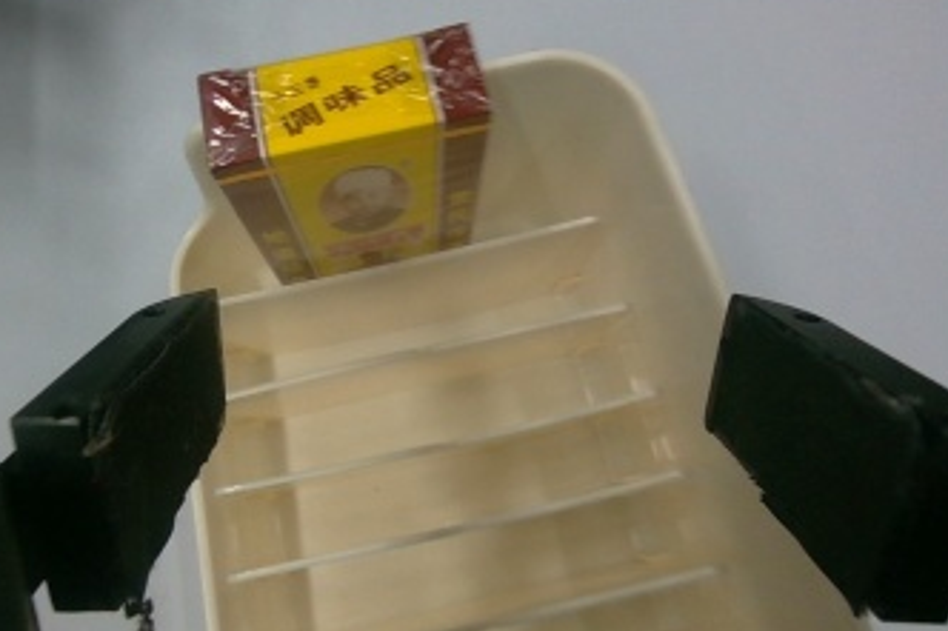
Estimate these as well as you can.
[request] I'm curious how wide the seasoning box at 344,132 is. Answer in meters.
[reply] Best guess: 0.057m.
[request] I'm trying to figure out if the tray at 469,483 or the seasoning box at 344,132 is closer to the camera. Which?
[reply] The seasoning box is closest.
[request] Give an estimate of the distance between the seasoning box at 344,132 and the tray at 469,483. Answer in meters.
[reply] They're about 0.145m apart.
